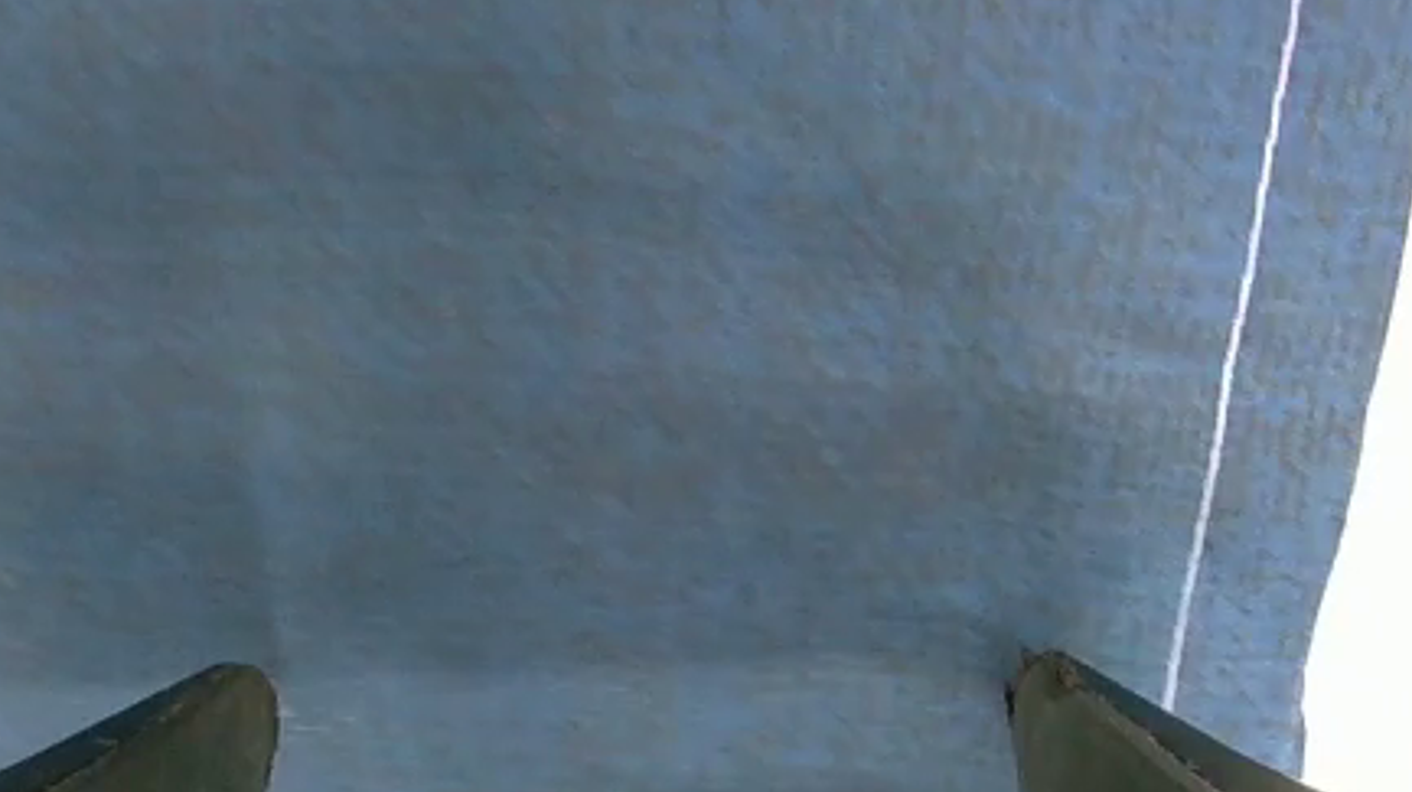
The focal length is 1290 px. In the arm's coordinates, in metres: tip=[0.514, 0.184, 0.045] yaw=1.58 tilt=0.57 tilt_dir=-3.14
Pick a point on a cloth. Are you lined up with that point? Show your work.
Cloth: pixel (516, 233)
Going straight down, the gripper lands at: (642, 640)
Error right in the picture ≈ -0.013 m
Error up in the picture ≈ 0.050 m
Picture right, in the arm's axes = (cos(yaw), sin(yaw)) = (cos(1.58), sin(1.58)) = (-0.009, 1.000)
Picture up, in the arm's axes = (-sin(yaw), cos(yaw)) = (-1.000, -0.009)
Move = error right · picture right + error up · picture up = -0.013 · (-0.009, 1.000) + 0.050 · (-1.000, -0.009) = (-0.050, -0.013) m
New position = tip + move = (0.514, 0.184) + (-0.050, -0.013) = (0.464, 0.171) m
Distance to move = √((-0.050)² + (-0.013)²) = 0.052 m
Lined up (within 0.02 m)? 0.052 ≥ 0.02, so no
